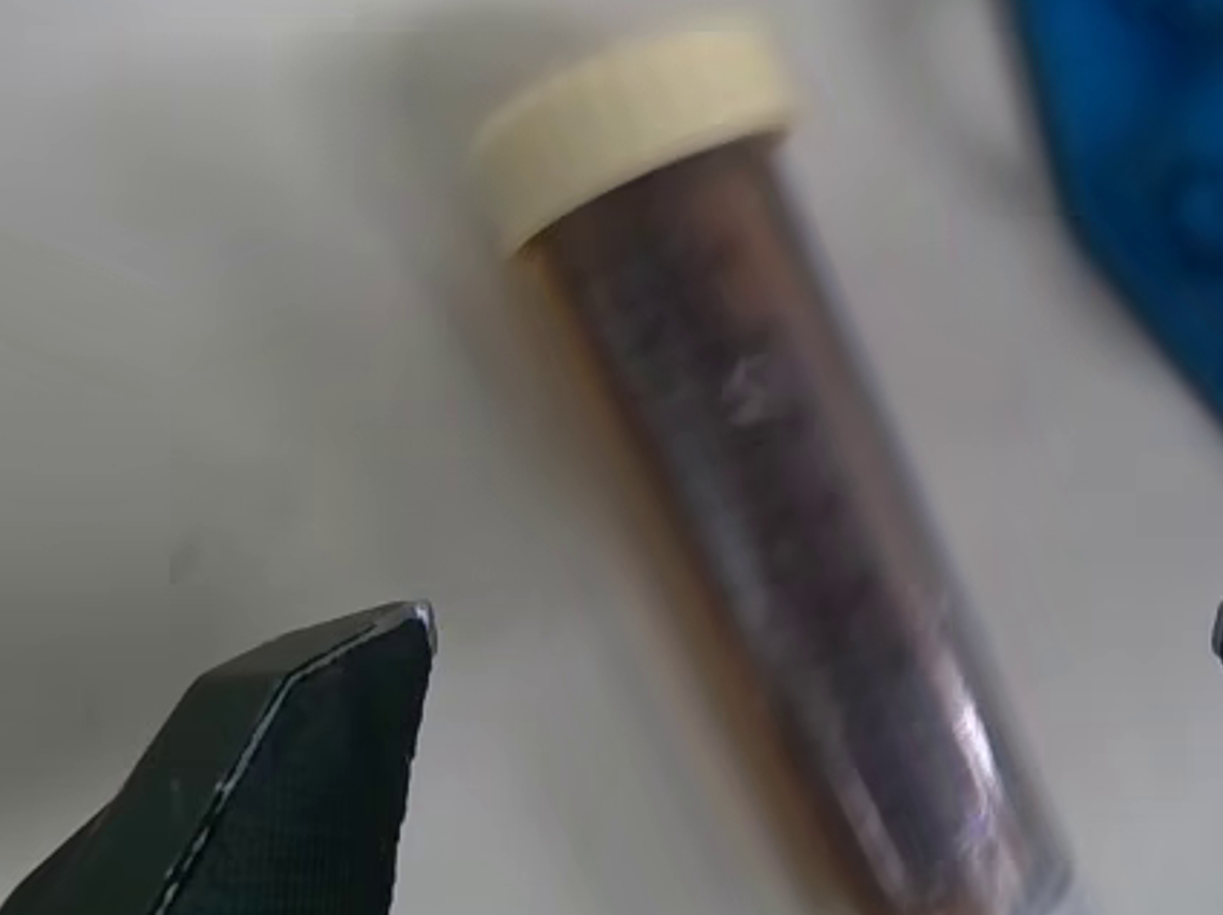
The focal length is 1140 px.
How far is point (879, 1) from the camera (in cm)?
15.8
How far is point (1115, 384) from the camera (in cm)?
17.2
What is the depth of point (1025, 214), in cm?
16.7
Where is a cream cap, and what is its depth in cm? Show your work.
Location: (648, 105)
Edge pixels: (600, 57), (650, 170)
Size in pixels = √((650 - 600)² + (170 - 57)²) = 124 px
True size ≈ 1.3 cm
Distance = focal length × true size / size in pixels = 1140 × 1.3 / 124 = 12.0 cm
